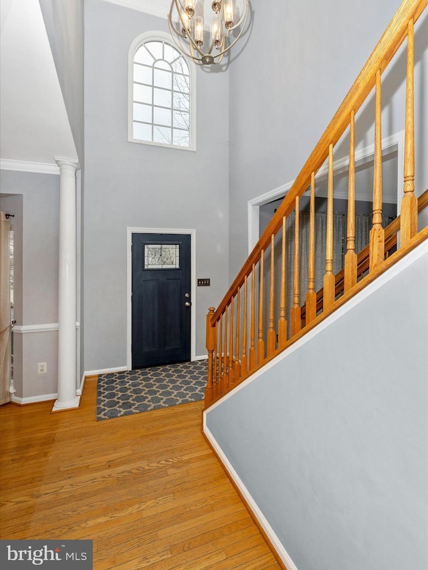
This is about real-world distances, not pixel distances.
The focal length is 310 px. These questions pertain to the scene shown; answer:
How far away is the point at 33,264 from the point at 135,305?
4.51ft

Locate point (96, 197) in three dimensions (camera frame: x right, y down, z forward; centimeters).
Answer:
(-152, -113, 395)

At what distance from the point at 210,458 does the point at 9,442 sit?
171 cm

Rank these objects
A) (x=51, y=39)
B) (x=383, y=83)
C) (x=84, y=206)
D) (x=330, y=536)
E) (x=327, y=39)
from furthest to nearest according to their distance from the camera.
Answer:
(x=84, y=206) > (x=327, y=39) > (x=383, y=83) > (x=51, y=39) > (x=330, y=536)

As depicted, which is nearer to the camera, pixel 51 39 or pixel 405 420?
pixel 405 420

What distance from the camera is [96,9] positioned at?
386 cm

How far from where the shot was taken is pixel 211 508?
6.11 ft

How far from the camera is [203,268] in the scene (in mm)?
4578

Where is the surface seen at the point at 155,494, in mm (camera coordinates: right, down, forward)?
(-377, 1354, 1974)

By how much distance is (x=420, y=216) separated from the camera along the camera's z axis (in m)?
1.77

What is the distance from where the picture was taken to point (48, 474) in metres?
2.18

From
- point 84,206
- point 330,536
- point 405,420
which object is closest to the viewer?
point 405,420

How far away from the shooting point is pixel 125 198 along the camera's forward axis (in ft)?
13.5

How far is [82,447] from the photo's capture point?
2.49 metres

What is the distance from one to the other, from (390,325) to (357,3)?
261 centimetres

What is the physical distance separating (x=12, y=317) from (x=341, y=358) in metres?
3.42

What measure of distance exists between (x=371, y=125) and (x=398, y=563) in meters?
2.46

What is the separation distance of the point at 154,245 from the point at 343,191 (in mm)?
2662

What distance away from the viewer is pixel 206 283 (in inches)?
181

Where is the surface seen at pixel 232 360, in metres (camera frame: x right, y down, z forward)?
(0.13, 0.54, 2.18)

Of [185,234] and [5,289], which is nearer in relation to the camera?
[5,289]

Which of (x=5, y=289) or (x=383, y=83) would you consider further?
(x=5, y=289)

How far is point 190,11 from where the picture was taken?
273cm
